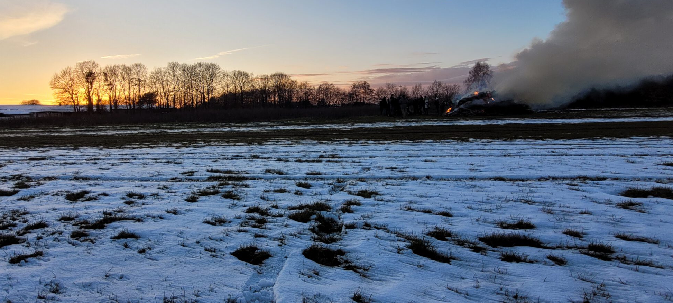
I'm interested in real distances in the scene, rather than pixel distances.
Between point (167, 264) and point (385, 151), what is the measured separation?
7923 millimetres

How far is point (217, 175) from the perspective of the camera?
7407 mm

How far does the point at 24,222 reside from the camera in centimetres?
424

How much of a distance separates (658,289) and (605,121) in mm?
20508

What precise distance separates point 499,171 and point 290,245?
5126 millimetres

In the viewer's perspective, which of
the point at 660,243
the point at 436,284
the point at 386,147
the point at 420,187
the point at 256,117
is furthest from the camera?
the point at 256,117

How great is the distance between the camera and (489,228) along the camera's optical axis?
14.1 feet

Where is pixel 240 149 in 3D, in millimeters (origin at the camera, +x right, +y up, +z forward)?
(-3139, 64, 11917)

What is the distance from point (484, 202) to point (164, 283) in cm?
416

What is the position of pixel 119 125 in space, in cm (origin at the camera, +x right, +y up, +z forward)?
(-2251, 265, 3651)

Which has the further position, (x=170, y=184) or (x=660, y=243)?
(x=170, y=184)

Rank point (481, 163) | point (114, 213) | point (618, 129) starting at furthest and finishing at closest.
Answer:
point (618, 129) > point (481, 163) > point (114, 213)

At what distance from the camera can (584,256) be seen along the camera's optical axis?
11.7ft

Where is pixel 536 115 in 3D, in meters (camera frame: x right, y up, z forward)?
(14.41, 2.71, 28.94)

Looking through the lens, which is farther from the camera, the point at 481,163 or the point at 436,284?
the point at 481,163

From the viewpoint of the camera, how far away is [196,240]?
150 inches

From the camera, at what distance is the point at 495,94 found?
32.3 metres

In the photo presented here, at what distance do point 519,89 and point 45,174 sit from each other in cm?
3218

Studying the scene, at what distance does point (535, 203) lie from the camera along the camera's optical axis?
524 cm

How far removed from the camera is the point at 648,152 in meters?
9.36

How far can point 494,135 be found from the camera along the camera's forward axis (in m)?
14.2

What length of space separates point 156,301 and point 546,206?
4.66 metres

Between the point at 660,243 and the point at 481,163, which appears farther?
the point at 481,163
